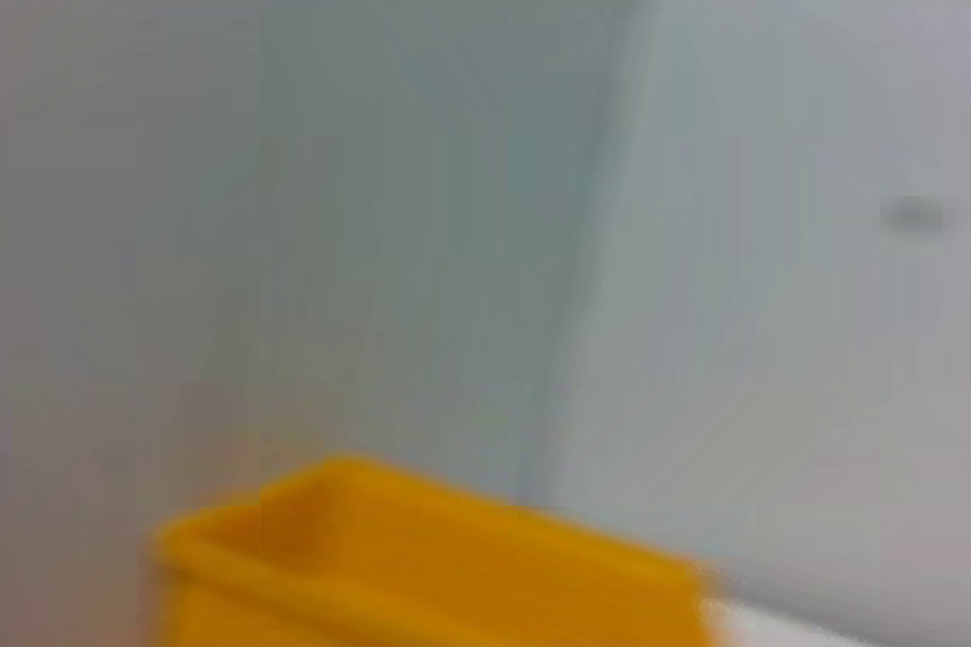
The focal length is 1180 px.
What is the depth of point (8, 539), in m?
0.398
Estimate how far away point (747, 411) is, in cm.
79.2
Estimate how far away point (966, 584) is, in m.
0.740
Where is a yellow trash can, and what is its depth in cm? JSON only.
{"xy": [423, 597], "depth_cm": 55.6}
